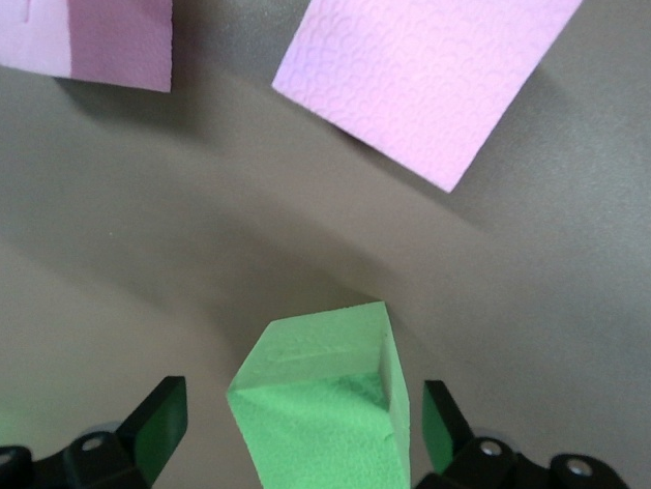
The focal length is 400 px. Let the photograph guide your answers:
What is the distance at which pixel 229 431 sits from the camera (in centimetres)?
23.4

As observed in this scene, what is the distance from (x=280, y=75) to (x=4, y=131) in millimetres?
172

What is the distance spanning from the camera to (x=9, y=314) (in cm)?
23.6

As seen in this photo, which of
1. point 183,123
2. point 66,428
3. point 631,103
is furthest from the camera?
point 66,428

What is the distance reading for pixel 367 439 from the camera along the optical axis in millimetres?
145

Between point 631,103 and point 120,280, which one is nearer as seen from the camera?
point 631,103

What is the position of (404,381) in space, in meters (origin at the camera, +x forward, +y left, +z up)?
(0.201, -0.040, -0.069)

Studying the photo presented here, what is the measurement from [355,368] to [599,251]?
0.388ft

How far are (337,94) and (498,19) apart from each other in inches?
1.73

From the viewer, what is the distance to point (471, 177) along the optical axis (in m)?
0.170

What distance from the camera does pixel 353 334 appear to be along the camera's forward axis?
6.70 inches

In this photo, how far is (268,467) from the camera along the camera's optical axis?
157 millimetres

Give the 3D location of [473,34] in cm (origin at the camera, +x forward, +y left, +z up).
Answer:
(10.1, -3.8, 5.3)

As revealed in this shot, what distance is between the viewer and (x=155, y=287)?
21.3 centimetres

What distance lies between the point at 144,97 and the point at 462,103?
0.476ft

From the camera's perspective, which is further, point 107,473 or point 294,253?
point 294,253

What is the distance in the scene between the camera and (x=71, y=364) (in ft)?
0.785

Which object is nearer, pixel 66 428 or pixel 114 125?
pixel 114 125

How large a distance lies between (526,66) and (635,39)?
8.3 cm

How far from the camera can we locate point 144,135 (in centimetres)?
18.9

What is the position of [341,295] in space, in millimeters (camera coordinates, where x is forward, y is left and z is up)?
(197, -8, -25)

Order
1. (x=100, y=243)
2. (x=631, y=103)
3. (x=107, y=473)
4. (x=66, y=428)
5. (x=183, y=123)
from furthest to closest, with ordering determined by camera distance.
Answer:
(x=66, y=428) > (x=100, y=243) > (x=183, y=123) > (x=631, y=103) > (x=107, y=473)

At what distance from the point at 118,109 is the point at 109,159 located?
0.025 m
